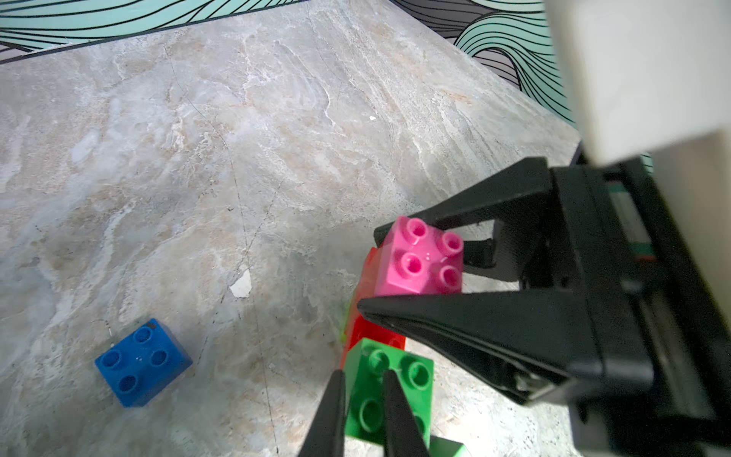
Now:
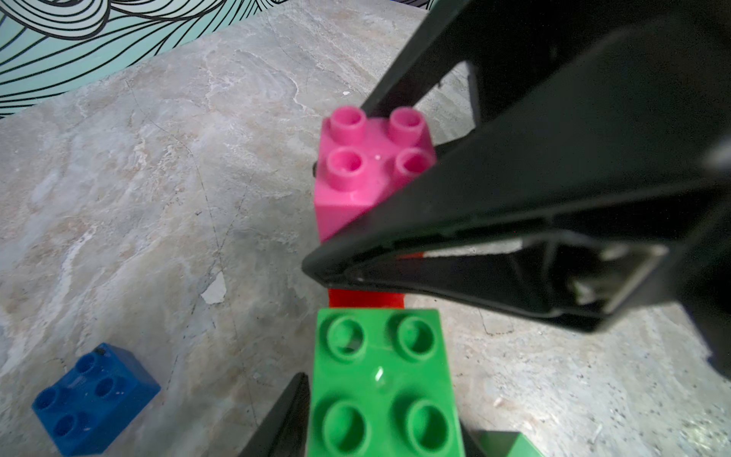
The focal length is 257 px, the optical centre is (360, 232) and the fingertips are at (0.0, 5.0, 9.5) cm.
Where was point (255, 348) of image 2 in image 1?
[272, 343]
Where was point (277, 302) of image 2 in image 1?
[293, 307]
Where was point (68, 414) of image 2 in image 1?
[130, 375]
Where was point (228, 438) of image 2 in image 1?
[245, 411]
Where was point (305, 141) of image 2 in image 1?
[330, 160]
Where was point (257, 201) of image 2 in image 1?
[284, 210]
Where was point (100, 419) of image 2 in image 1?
[153, 383]
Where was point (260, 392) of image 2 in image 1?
[273, 379]
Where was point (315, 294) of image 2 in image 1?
[324, 306]
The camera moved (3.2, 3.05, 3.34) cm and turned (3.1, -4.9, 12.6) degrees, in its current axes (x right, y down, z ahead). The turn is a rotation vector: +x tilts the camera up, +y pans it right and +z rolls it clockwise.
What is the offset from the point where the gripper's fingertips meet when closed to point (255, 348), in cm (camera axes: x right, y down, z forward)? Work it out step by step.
In image 1: (272, 343)
Lens distortion: small
With the camera's turn undone = (272, 343) rotated by (-3.1, 4.9, -12.6) degrees = (321, 372)
Parallax in x = 321 − 255 = 66 px
Pixels from centre = 321 − 360 = -39 px
Depth = (focal length × move right − pixels from centre × move ahead) ÷ parallax = (257 × 3.2 − (-39) × 3.34) ÷ 66 = (822.4 − (-130.26)) ÷ 66 = 952.66 ÷ 66 = 14.4 cm
Right of the camera ≈ -5.9 cm
Down from the camera ≈ 6.1 cm
From the fingertips = (right, down, depth) − fingertips = (-5.9, 6.1, 14.4) − (0.0, 5.0, 9.5) = (-5.9, 1.1, 4.9) cm
Between the fingers? no
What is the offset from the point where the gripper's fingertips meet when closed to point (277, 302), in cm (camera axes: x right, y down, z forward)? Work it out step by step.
In image 1: (293, 307)
Lens distortion: small
With the camera's turn undone = (293, 307) rotated by (-3.1, 4.9, -12.6) degrees = (334, 331)
Parallax in x = 334 − 277 = 57 px
Pixels from centre = 334 − 360 = -26 px
Depth = (focal length × move right − pixels from centre × move ahead) ÷ parallax = (257 × 3.2 − (-26) × 3.34) ÷ 57 = (822.4 − (-86.84)) ÷ 57 = 909.24 ÷ 57 = 16.0 cm
Right of the camera ≈ -5.2 cm
Down from the camera ≈ 4.0 cm
From the fingertips = (right, down, depth) − fingertips = (-5.2, 4.0, 16.0) − (0.0, 5.0, 9.5) = (-5.2, -1.0, 6.5) cm
Between the fingers? no
